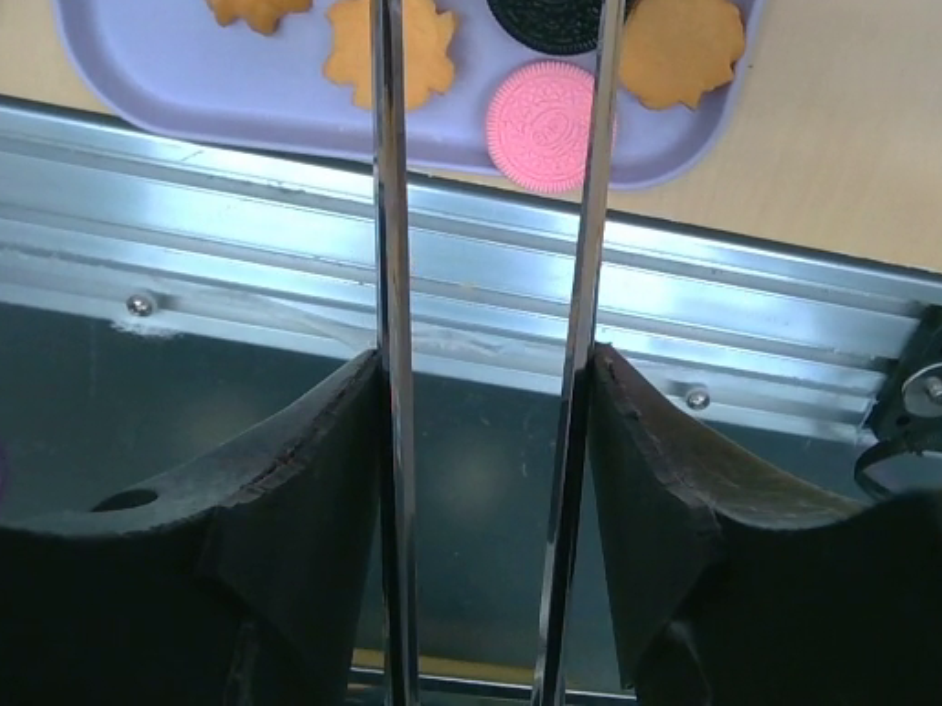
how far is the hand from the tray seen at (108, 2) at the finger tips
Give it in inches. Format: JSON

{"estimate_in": 7.4}

